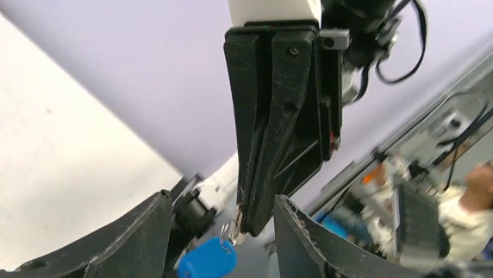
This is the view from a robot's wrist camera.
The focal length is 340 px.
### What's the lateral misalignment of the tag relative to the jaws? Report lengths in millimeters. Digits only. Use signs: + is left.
+6

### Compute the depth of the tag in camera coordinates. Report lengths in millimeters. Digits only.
189

